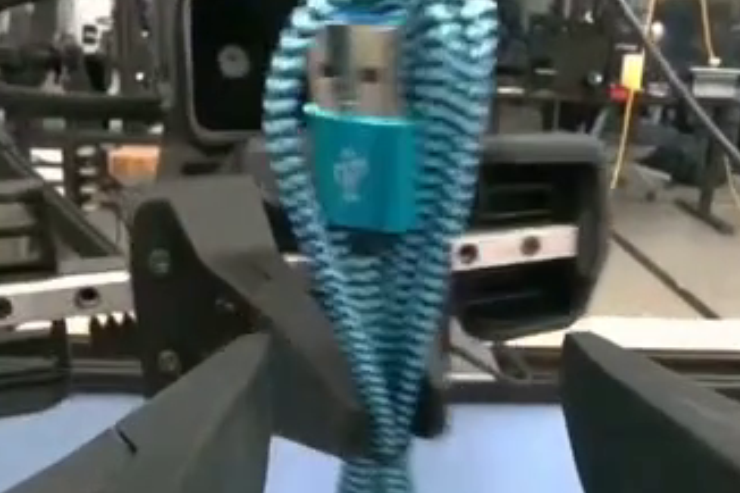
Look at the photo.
The lateral offset of the metal connector at (357, 46) from the gripper fingertips is 1 cm to the left.
For the arm to point straight at the metal connector at (357, 46), its up/down shift in the gripper's own frame is 5 cm up.
